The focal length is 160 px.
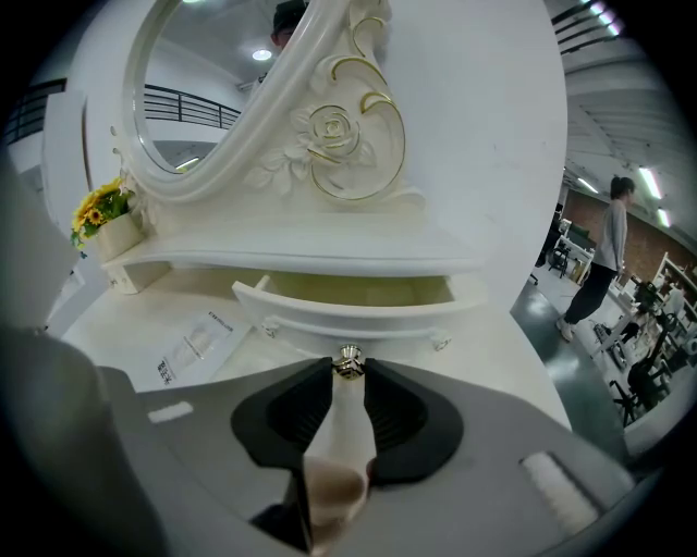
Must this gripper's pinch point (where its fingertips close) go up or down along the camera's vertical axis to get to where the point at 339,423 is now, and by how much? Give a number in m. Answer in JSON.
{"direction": "down", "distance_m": 0.055}

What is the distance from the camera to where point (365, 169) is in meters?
0.171

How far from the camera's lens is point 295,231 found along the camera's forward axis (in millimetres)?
154

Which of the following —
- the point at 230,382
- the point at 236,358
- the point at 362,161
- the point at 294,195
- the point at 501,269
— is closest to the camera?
the point at 230,382

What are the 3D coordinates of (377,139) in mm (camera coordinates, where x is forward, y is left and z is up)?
(149, -32, 155)

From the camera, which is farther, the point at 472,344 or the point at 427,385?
the point at 472,344

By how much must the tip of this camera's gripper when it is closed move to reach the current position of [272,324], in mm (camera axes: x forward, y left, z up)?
(7, 49, 19)

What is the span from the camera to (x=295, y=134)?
156 mm

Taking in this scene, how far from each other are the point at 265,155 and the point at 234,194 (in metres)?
0.077

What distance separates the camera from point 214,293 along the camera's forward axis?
20.8 cm

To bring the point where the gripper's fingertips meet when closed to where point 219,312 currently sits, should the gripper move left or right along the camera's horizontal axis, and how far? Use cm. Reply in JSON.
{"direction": "left", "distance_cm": 15.7}

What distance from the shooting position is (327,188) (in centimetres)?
19.1

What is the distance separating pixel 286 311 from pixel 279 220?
0.161 metres

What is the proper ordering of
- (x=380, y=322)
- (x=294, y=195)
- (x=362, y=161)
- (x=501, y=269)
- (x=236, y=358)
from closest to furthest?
(x=380, y=322)
(x=236, y=358)
(x=362, y=161)
(x=294, y=195)
(x=501, y=269)

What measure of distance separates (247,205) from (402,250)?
0.767ft

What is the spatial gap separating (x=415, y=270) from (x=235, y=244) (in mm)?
142

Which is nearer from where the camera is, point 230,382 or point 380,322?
point 230,382

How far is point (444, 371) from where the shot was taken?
126 mm

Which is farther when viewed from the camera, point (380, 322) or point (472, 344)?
point (472, 344)

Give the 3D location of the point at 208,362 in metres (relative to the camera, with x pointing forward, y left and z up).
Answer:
(0.119, 0.135, -0.081)

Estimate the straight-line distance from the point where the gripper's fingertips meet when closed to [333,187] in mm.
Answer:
187

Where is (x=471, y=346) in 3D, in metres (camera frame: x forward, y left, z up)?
(0.142, -0.129, -0.072)

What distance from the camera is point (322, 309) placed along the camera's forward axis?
98mm

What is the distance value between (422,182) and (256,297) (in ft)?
0.743

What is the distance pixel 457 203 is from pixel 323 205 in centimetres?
19.1

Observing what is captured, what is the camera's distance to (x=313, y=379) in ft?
0.257

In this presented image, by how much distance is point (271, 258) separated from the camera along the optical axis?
0.348 feet
